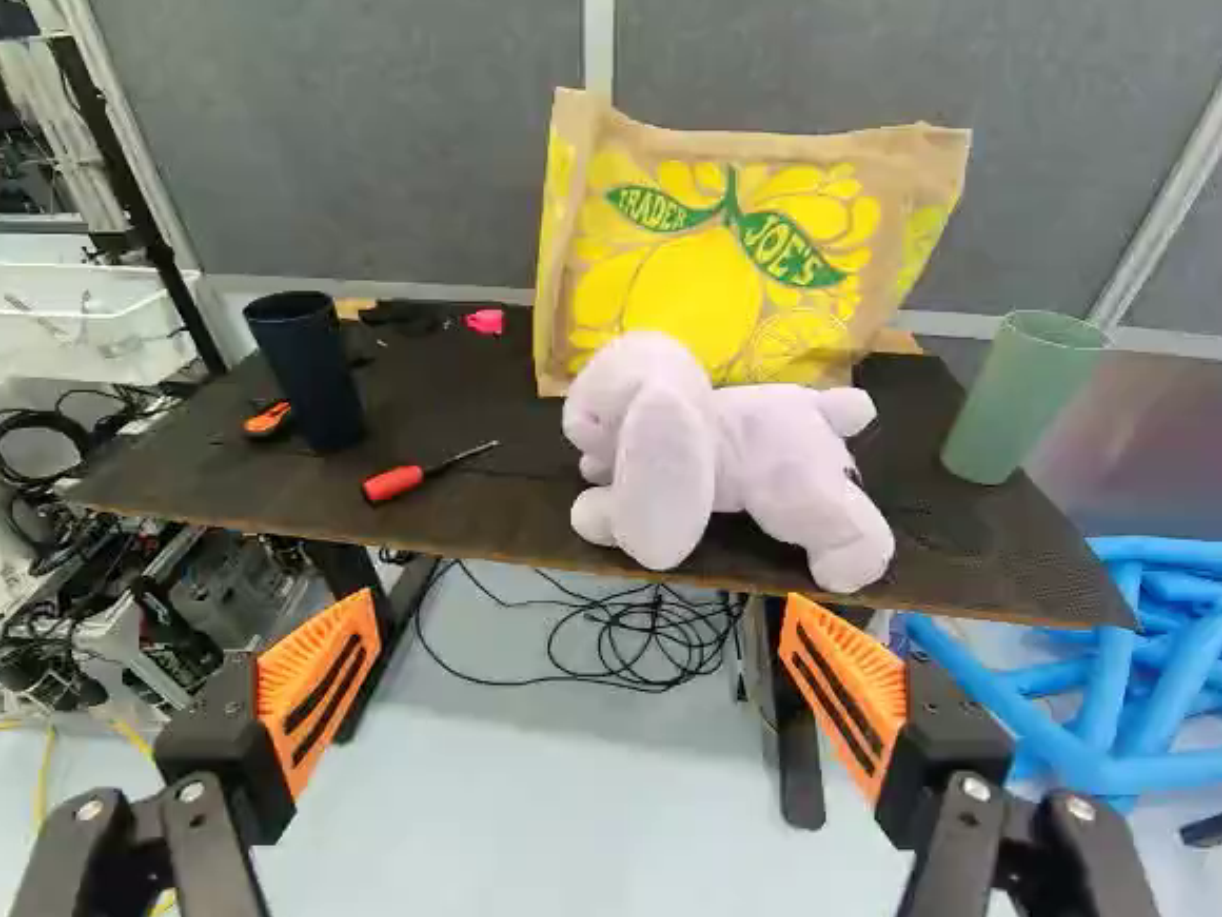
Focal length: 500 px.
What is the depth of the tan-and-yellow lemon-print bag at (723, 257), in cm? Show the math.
Physical size ≈ 45.0 cm
Edge pixels: (541, 239), (918, 277)
Size in the image = √((918 − 541)² + (277 − 239)²) = 379 px
Distance from the camera = focal length × physical size / size in the image = 500 × 45.0 / 379 = 59.4 cm
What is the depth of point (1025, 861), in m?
0.100
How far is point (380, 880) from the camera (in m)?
0.757
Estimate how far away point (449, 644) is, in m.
1.054
